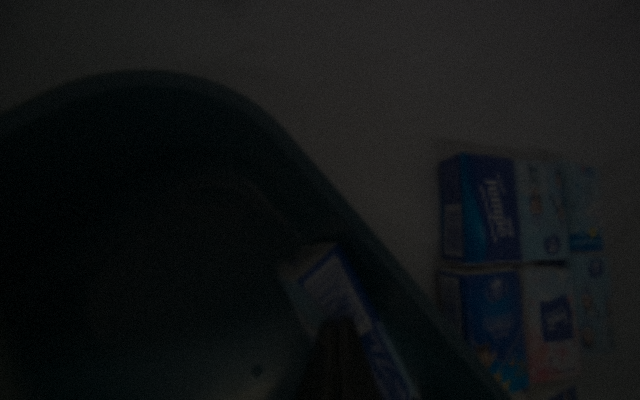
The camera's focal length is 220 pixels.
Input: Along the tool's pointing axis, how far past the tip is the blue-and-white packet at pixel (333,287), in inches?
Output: 0.3 inches.
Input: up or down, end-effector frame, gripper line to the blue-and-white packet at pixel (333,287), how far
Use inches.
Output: 0.6 inches up.
